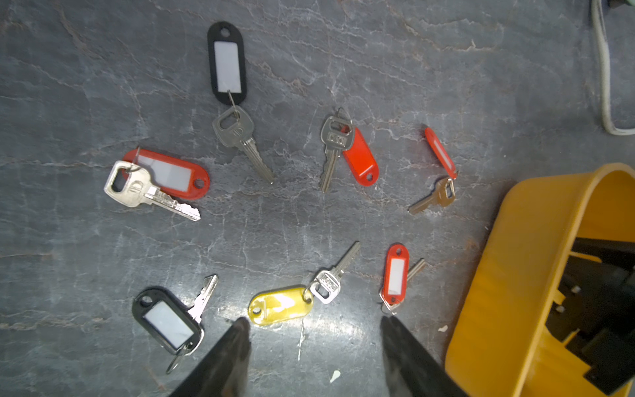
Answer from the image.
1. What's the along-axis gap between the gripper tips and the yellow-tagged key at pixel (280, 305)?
5.3 centimetres
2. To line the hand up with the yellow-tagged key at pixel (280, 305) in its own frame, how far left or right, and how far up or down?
left: 2.6 centimetres, down: 5.4 centimetres
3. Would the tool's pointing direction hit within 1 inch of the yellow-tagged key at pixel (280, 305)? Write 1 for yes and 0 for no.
0
